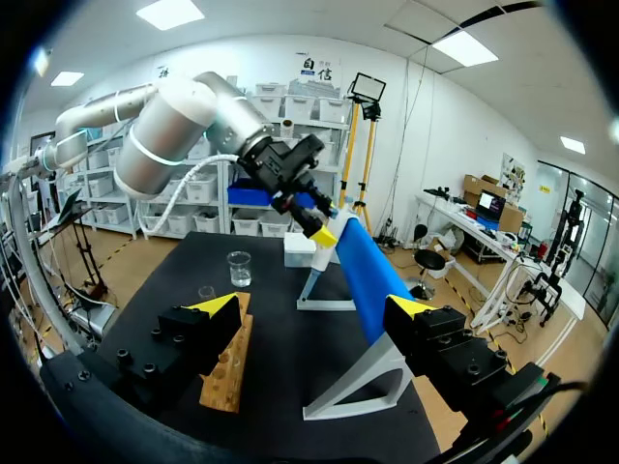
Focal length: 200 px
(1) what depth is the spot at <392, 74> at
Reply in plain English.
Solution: The range from the camera to the spot at <392, 74> is 2.0m.
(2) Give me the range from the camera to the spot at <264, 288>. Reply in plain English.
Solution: The spot at <264, 288> has a depth from the camera of 0.5m.
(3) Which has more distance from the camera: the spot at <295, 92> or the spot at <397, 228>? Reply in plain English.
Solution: Between the spot at <397, 228> and the spot at <295, 92>, the object deeper in the scene is the spot at <397, 228>.
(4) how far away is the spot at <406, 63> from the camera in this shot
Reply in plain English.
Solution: The depth at the spot at <406, 63> is 1.9m.
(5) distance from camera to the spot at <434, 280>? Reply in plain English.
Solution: The spot at <434, 280> has a depth from the camera of 1.9m.
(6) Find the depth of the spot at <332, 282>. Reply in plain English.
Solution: The z-distance from the camera to the spot at <332, 282> is 0.6m.
